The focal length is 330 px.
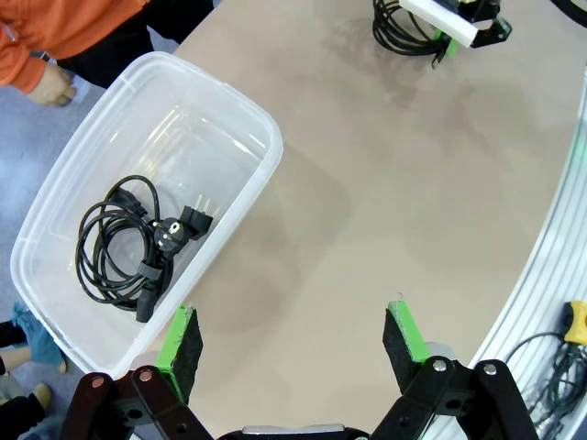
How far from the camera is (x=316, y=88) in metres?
0.421

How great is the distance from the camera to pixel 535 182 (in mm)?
392

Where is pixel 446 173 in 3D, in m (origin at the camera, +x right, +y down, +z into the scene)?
(0.201, -0.068, 0.401)

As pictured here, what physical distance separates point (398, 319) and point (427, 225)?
0.306m

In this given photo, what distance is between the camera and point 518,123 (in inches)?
15.82

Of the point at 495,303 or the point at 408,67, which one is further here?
the point at 408,67

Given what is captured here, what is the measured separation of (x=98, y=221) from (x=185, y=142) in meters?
0.154

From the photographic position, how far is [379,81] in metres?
0.418

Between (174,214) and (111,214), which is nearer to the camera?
(111,214)

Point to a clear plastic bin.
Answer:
(267, 137)

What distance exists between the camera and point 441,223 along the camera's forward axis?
1.295 feet

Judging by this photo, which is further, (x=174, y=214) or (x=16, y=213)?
(x=16, y=213)

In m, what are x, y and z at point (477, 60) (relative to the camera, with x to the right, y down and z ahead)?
(0.286, -0.255, 0.415)

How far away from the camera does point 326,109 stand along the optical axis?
1.369ft

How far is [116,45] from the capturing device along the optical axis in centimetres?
57.3

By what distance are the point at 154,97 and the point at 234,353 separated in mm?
334

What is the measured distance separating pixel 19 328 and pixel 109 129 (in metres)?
1.466

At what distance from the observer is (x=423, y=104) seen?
41.1 centimetres
